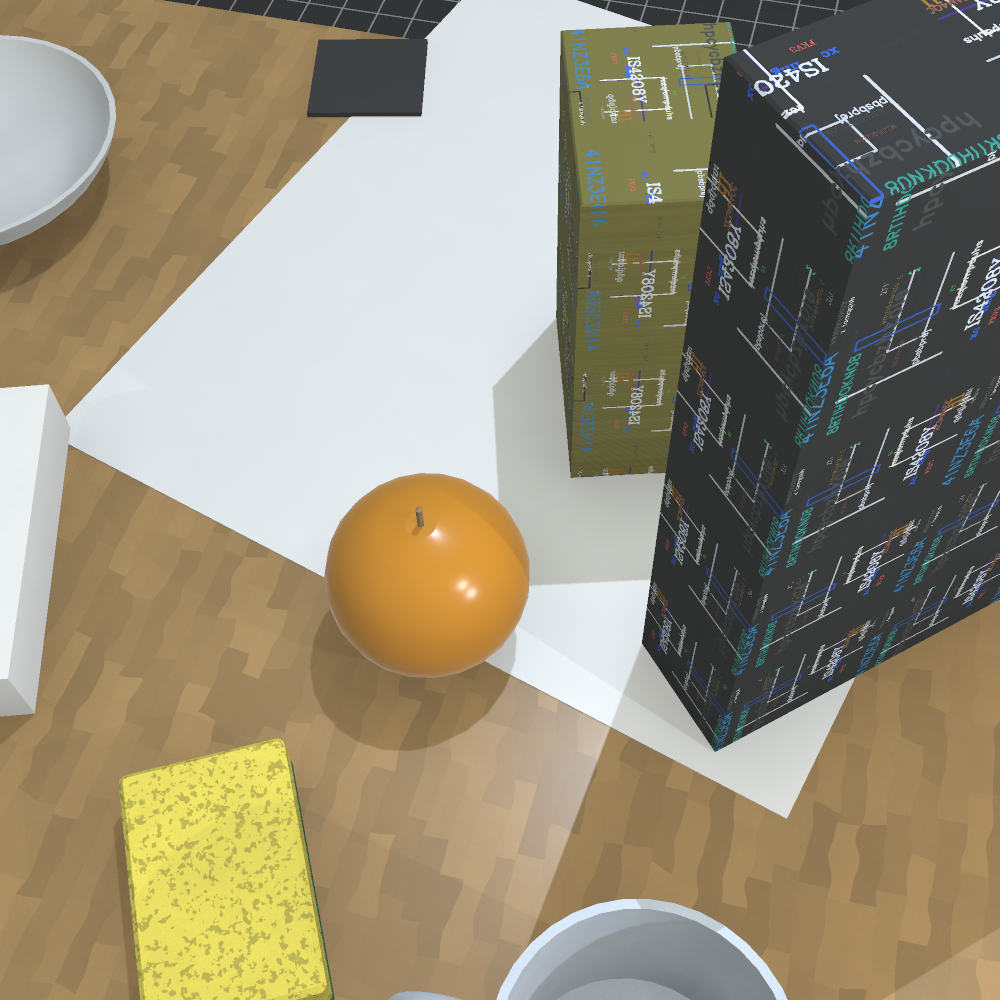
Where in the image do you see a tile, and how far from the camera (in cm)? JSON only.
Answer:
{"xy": [368, 78], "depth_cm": 73.8}

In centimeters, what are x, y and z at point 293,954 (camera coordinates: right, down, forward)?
(-7.1, 15.6, 45.3)

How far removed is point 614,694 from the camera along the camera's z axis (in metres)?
0.530

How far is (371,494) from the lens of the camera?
1.670ft

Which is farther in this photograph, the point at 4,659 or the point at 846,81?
the point at 4,659

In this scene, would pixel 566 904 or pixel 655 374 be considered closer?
pixel 566 904

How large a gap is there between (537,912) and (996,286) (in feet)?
0.914

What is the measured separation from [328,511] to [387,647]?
0.108m

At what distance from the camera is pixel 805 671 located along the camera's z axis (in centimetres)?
49.2

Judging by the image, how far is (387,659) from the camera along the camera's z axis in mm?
498

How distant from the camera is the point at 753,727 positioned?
20.24 inches

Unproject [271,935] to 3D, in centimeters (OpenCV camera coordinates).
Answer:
(-7.9, 15.1, 45.6)

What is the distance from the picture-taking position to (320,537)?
0.574 meters

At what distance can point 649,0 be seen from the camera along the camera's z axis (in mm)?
2127

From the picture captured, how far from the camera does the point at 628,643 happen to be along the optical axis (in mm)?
542

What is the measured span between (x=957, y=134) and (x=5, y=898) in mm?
418

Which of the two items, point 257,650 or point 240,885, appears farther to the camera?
point 257,650

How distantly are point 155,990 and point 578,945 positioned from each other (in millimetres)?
147
